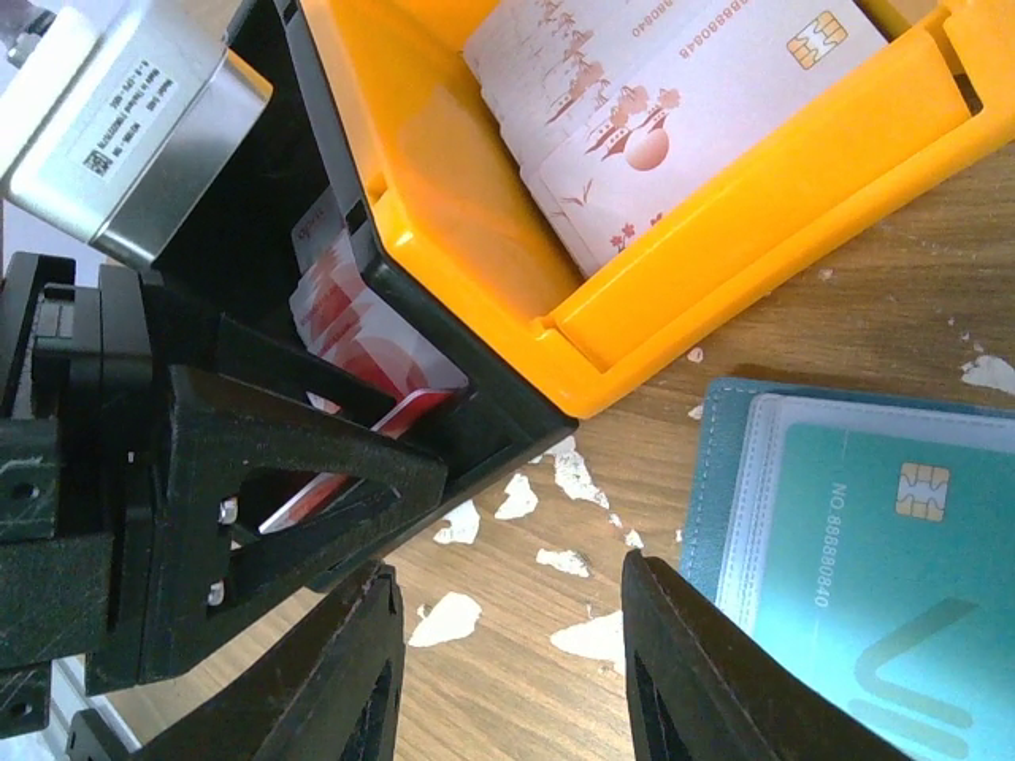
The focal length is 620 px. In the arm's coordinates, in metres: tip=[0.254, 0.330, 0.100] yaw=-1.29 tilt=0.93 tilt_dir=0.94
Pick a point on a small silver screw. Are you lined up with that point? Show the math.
Small silver screw: at (216, 595)
Going straight down, the gripper lands at: (711, 567)
Offset right in the picture ≈ -0.078 m
Offset up in the picture ≈ -0.004 m
Picture right, in the arm's axes = (cos(yaw), sin(yaw)) = (cos(-1.29), sin(-1.29)) = (0.277, -0.961)
Picture up, in the arm's axes = (-sin(yaw), cos(yaw)) = (0.961, 0.277)
Move = offset right × picture right + offset up × picture up = -0.078 × (0.277, -0.961) + (-0.004) × (0.961, 0.277) = (-0.025, 0.074) m
Target = tip + move = (0.254, 0.330) + (-0.025, 0.074) = (0.229, 0.404) m
Distance to move = √((-0.025)² + 0.074²) = 0.078 m
Lined up (within 0.02 m)? 0.078 ≥ 0.02, so no
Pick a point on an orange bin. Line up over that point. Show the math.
Orange bin: at (928, 107)
Going straight down, the gripper lands at: (711, 567)
Offset right in the picture ≈ 0.061 m
Offset up in the picture ≈ 0.084 m
Picture right, in the arm's axes = (cos(yaw), sin(yaw)) = (cos(-1.29), sin(-1.29)) = (0.277, -0.961)
Picture up, in the arm's axes = (-sin(yaw), cos(yaw)) = (0.961, 0.277)
Move = offset right × picture right + offset up × picture up = 0.061 × (0.277, -0.961) + 0.084 × (0.961, 0.277) = (0.098, -0.035) m
Target = tip + move = (0.254, 0.330) + (0.098, -0.035) = (0.352, 0.295) m
Distance to move = √(0.098² + (-0.035)²) = 0.104 m
Lined up already (within 0.02 m)? 0.104 ≥ 0.02, so no
